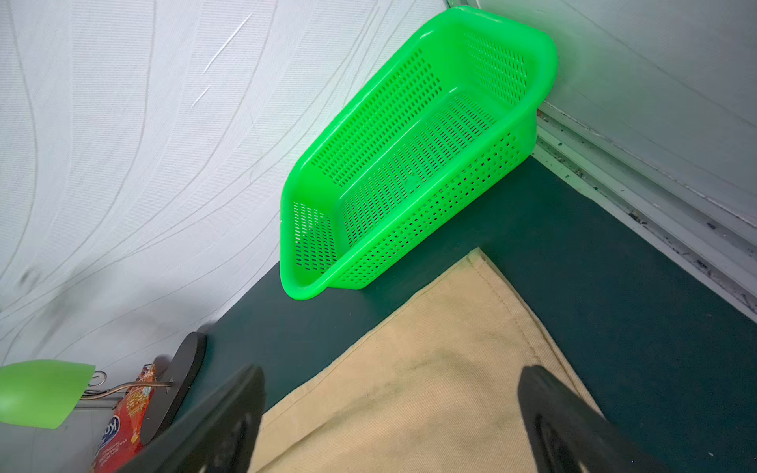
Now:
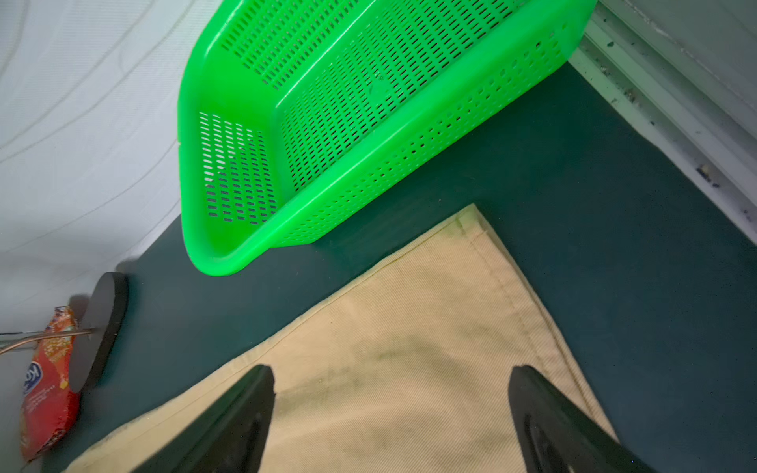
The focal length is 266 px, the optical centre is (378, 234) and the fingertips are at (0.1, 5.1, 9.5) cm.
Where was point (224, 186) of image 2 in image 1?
[306, 247]
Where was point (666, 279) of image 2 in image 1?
[615, 285]
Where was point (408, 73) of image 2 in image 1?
[430, 168]
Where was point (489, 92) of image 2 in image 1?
[483, 171]
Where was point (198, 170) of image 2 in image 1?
[291, 236]
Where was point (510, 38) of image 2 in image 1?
[488, 137]
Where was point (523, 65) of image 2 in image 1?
[502, 154]
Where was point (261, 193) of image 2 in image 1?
[328, 254]
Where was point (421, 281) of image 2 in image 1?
[444, 306]
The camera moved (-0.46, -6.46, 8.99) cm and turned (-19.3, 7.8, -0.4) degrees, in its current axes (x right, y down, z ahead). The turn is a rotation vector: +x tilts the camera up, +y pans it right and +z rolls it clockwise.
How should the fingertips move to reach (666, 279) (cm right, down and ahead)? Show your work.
In image 1: (615, 285)
Lens distortion: small
Corrected for the turn = (615, 285) rotated by (19.3, -7.8, 0.4) degrees = (555, 195)
Disparity in x = 555 - 666 = -111 px
Pixels from centre = 555 - 378 = 177 px
Depth = (focal length * move right - pixels from centre * move ahead) / disparity = (266 * (-0.46) - 177 * 8.99) / (-111) = (-122.36 - 1591.23) / (-111) = -1713.59 / (-111) = 15.4 cm
Right of the camera ~ 16.8 cm
Down from the camera ~ 2.5 cm
From the fingertips = (right, down, depth) - fingertips = (16.8, 2.5, 15.4) - (0.1, 5.1, 9.5) = (16.7, -2.6, 5.9) cm
Between the fingers? no
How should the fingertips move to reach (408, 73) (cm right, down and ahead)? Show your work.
In image 1: (430, 168)
Lens distortion: small, but non-square pixels can throw off triangulation
Estimated depth ~ 26.3 cm
Right of the camera ~ 2.9 cm
Down from the camera ~ -14.9 cm
From the fingertips = (right, down, depth) - fingertips = (2.9, -14.9, 26.3) - (0.1, 5.1, 9.5) = (2.8, -20.0, 16.8) cm
Between the fingers? no
